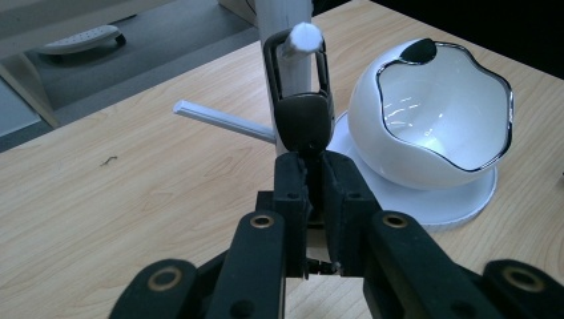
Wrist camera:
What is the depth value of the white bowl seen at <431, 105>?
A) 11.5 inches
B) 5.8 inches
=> A
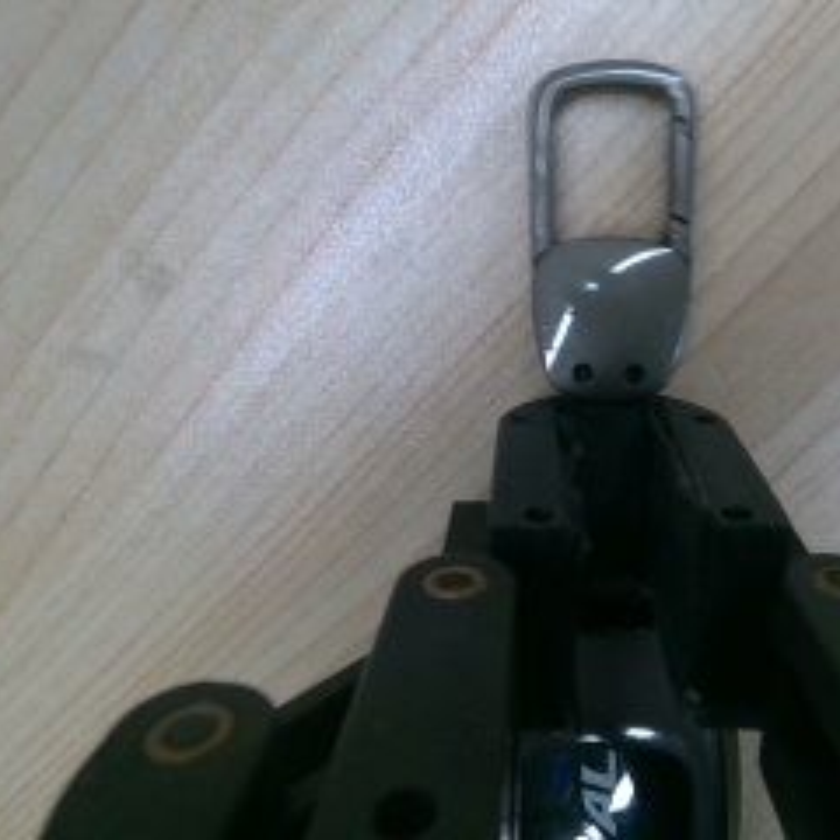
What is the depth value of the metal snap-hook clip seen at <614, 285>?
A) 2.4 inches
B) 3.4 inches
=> B
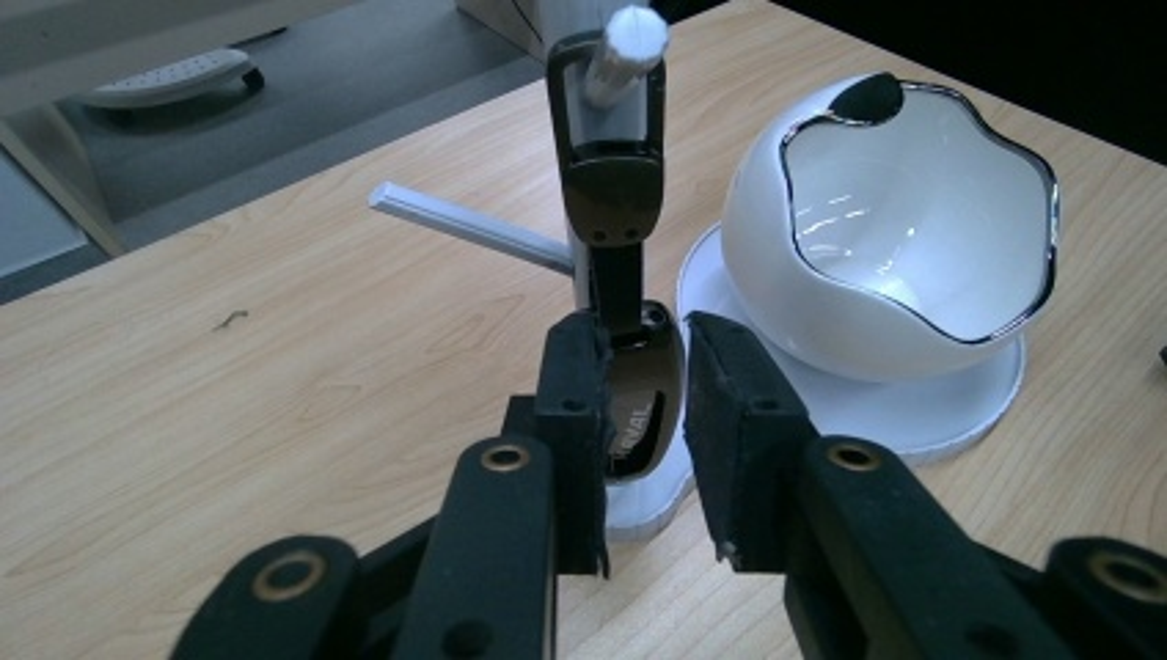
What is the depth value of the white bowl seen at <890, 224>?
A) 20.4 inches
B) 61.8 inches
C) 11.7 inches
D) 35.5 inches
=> C
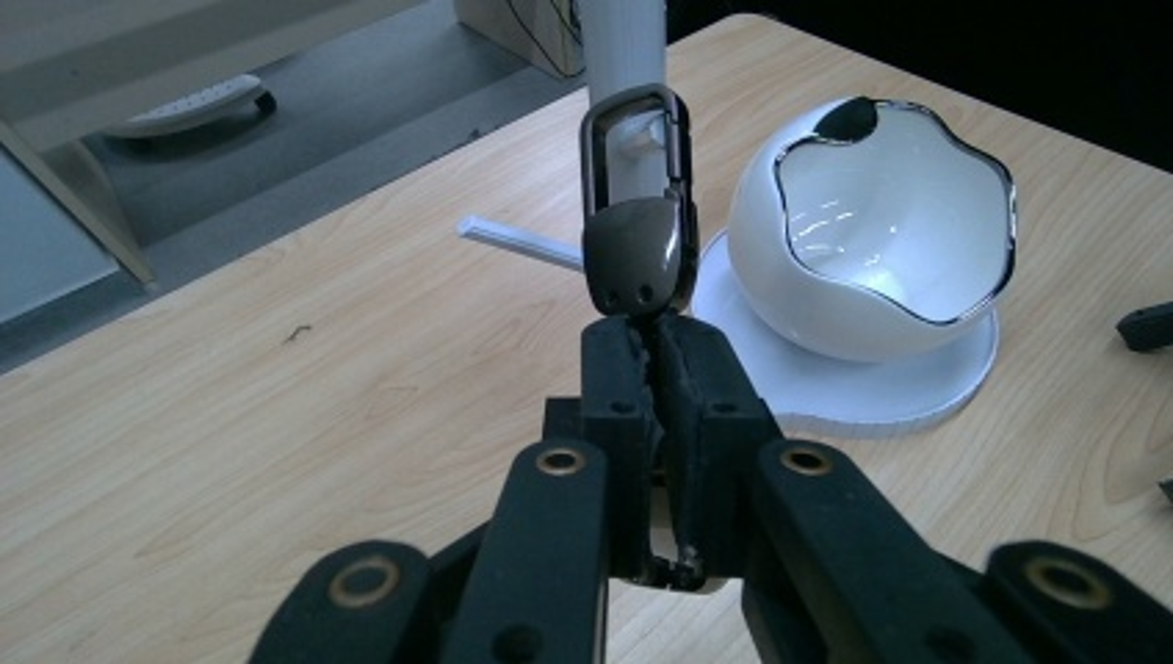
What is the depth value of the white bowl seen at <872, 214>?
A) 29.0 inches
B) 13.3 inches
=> B
